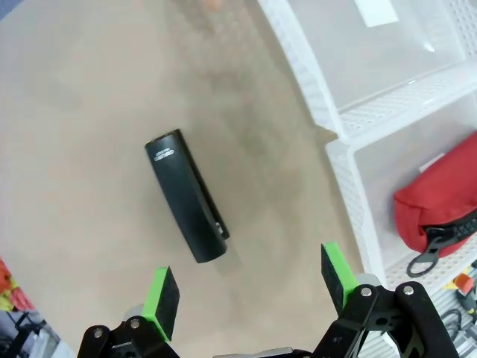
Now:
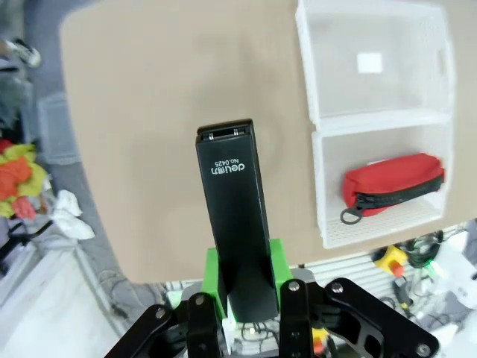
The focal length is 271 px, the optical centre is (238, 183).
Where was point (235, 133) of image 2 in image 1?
moved
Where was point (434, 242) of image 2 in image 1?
out of view
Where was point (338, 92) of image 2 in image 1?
[348, 64]
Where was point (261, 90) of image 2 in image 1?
[216, 97]
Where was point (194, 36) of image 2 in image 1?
[85, 45]
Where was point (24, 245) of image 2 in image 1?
[36, 333]
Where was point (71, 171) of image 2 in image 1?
hidden
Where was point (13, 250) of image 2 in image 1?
[28, 339]
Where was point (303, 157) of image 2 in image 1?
[321, 191]
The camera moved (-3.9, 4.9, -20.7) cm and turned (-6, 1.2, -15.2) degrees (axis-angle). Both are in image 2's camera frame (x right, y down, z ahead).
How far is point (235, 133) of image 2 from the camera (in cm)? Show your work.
In image 1: it moved, so can't triangulate
Depth ~ 12.8 cm
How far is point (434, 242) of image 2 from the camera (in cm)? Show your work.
In image 1: out of view, so can't triangulate
Depth ~ 70.2 cm
